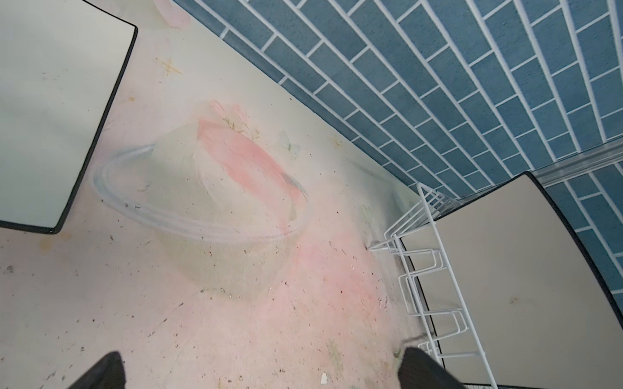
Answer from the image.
Q1. So how far away from us is the spot at [230, 281] in this picture? Use inches. Return JSON.
A1. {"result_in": 10.6}

Q2. distance the spot at [284, 17] and the spot at [22, 302]
Use inches. Return JSON.
A2. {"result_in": 17.3}

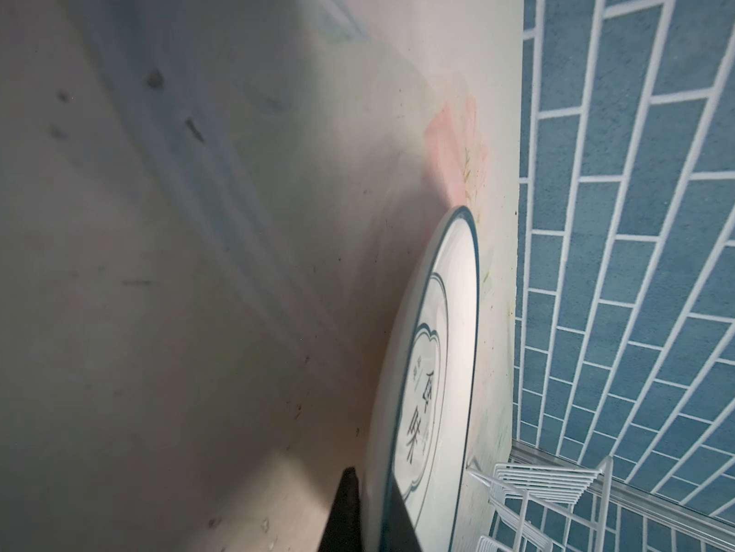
Q3. So how far away from us is the spot at [346, 185] in this picture? Use inches. Return JSON.
A3. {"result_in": 4.1}

Q4. distance the spot at [385, 113] and the spot at [568, 307]
Use inches. Return JSON.
A4. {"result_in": 16.5}

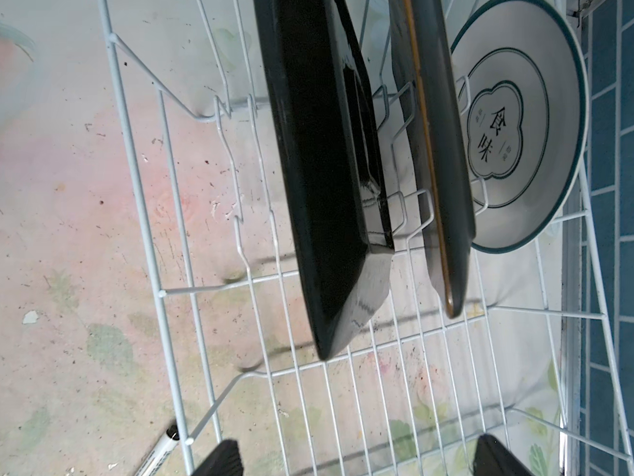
Q5. So how far away from us is the spot at [174, 299] in this picture? Use inches. Return JSON.
A5. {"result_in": 12.5}

Q6. distance the spot at [594, 375] and the spot at [292, 206]
Use inches. Return JSON.
A6. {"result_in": 19.2}

